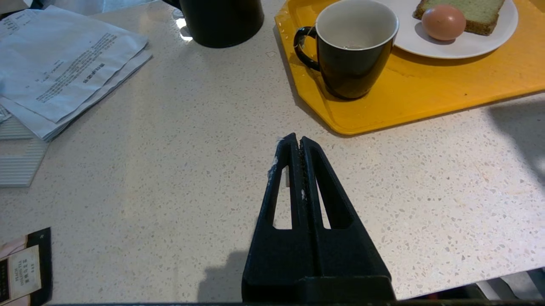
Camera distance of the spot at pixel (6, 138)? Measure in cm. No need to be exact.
About 42 cm from the camera.

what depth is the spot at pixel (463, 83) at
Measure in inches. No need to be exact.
Somewhere near 15 in.

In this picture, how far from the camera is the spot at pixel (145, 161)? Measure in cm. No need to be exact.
37 cm from the camera.

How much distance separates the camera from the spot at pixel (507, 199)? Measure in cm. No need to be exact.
The depth is 30 cm.

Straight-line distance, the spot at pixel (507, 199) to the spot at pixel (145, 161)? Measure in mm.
Roughly 440 mm in a straight line.

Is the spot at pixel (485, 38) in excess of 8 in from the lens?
Yes.

